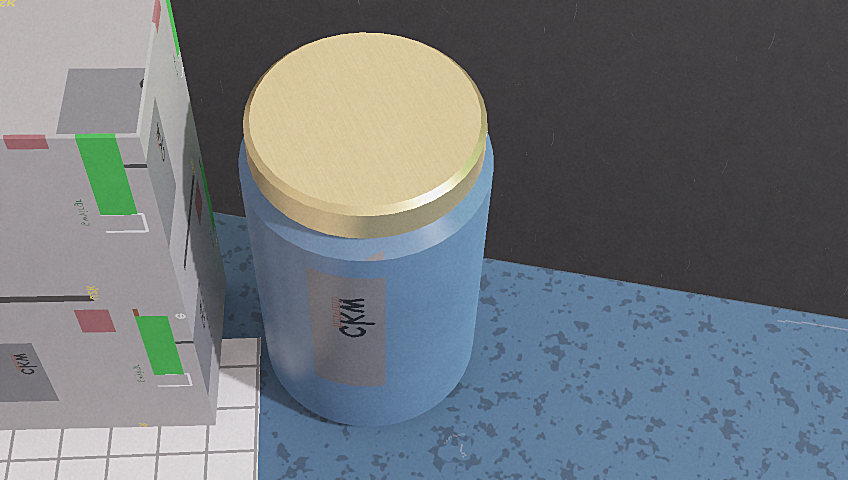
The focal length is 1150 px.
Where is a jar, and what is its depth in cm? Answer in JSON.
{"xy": [367, 222], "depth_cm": 33.3}
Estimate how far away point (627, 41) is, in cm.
69.9
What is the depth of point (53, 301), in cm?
36.0
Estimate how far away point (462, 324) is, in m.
0.41
